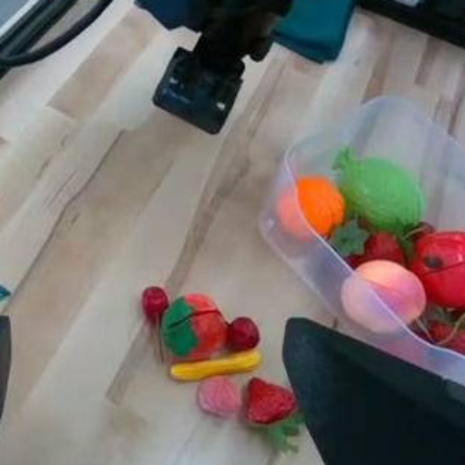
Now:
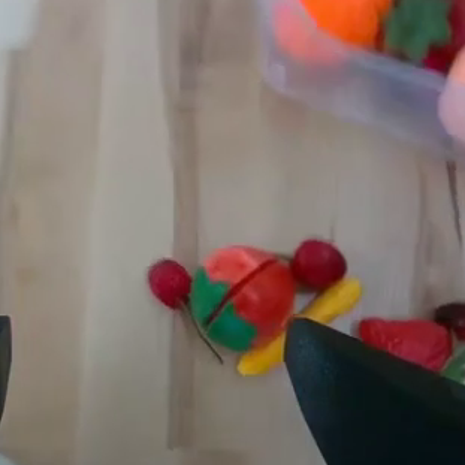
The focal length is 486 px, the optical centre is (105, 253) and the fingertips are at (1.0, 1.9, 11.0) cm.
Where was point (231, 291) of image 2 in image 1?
[194, 313]
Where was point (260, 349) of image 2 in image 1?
[190, 362]
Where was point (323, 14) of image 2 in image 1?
[306, 208]
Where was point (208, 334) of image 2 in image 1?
[166, 335]
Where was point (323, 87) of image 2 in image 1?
[288, 245]
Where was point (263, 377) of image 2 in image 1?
[181, 384]
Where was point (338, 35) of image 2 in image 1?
[309, 221]
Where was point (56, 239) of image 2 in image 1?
[94, 244]
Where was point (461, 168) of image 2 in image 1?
[340, 324]
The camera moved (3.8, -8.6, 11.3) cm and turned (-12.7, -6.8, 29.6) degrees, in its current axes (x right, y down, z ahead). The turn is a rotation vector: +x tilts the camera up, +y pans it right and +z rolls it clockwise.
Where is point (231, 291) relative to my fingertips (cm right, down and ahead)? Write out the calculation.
Same point in image 1: (194, 313)
Lens distortion: small
Without the rotation = (194, 313) rotated by (12.7, 6.8, -29.6) degrees = (245, 141)
Parallax in y = 141 - 291 = -150 px
Pixels from centre = 141 - 253 = -112 px
Depth = (focal length × move down - pixels from centre × move ahead) / parallax = (486 × (-8.6) - (-112) × 11.3) / (-150) = (-4179.6 - (-1265.6)) / (-150) = -2914 / (-150) = 19.4 cm
Right of the camera = (x - centre x) × depth / focal length = (231 - 105) × 19.4 / 486 = 5.0 cm
Down from the camera = (y - centre y) × depth / focal length = (291 - 253) × 19.4 / 486 = 1.5 cm
Offset = (right, down, depth) - fingertips = (5.0, 1.5, 19.4) - (1.0, 1.9, 11.0) = (4.0, -0.4, 8.4) cm
Between the fingers? no
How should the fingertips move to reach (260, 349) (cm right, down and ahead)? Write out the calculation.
Same point in image 1: (190, 362)
Lens distortion: small
Without the rotation = (190, 362) rotated by (12.7, 6.8, -29.6) degrees = (264, 187)
Parallax in y = 187 - 349 = -162 px
Pixels from centre = 187 - 253 = -66 px
Depth = (focal length × move down - pixels from centre × move ahead) / parallax = (486 × (-8.6) - (-66) × 11.3) / (-162) = (-4179.6 - (-745.8)) / (-162) = -3433.8 / (-162) = 21.2 cm
Right of the camera = (x - centre x) × depth / focal length = (260 - 105) × 21.2 / 486 = 6.8 cm
Down from the camera = (y - centre y) × depth / focal length = (349 - 253) × 21.2 / 486 = 4.2 cm
Offset = (right, down, depth) - fingertips = (6.8, 4.2, 21.2) - (1.0, 1.9, 11.0) = (5.8, 2.3, 10.2) cm
Between the fingers? no
